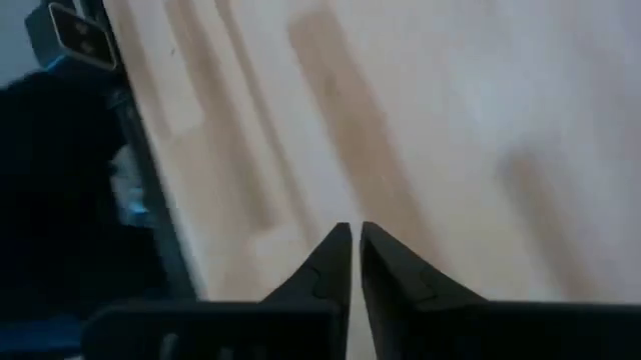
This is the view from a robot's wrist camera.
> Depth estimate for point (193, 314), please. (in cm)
3.4
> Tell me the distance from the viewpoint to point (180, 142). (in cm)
26.8
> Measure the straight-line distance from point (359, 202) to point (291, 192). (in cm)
5.1
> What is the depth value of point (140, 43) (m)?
0.284
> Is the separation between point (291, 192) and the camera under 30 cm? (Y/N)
Y
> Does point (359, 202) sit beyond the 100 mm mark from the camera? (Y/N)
Y
